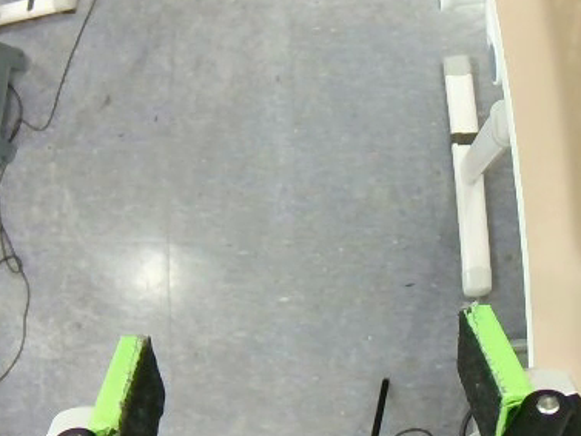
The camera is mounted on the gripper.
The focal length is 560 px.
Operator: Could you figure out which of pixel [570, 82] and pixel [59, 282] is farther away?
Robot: Pixel [59, 282].
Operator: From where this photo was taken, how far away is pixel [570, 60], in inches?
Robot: 11.5 in.
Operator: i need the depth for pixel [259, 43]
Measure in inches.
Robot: 49.1 in.
